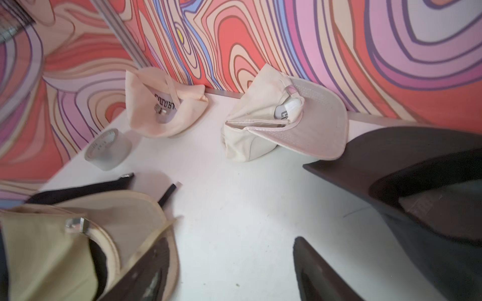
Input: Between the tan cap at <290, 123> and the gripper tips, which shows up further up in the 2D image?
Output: In the 2D image, the tan cap at <290, 123> appears further up.
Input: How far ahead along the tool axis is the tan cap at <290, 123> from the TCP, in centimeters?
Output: 20.6 cm from the fingertips.
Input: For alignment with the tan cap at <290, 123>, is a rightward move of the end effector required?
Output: yes
